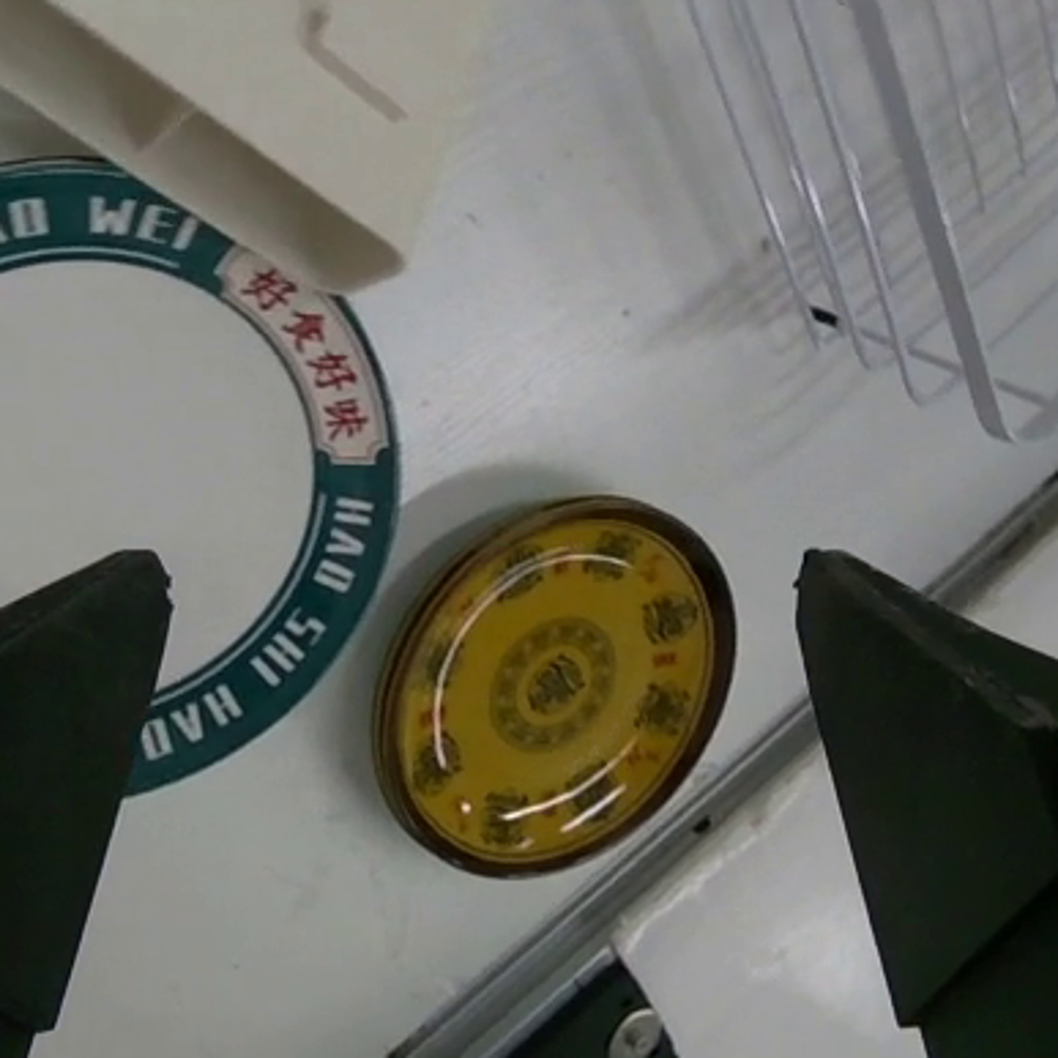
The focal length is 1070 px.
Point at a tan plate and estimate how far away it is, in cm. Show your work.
Location: (553, 682)
Edge pixels: (410, 831), (698, 543)
Span in pixels = sqrt((698 - 410)^2 + (831 - 543)^2) = 407 px
True span: about 15.0 cm
Distance = focal length * true span / span in pixels = 1070 * 15.0 / 407 = 39.4 cm
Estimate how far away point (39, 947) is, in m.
0.113
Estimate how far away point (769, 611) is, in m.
0.479
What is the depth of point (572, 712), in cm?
41.5
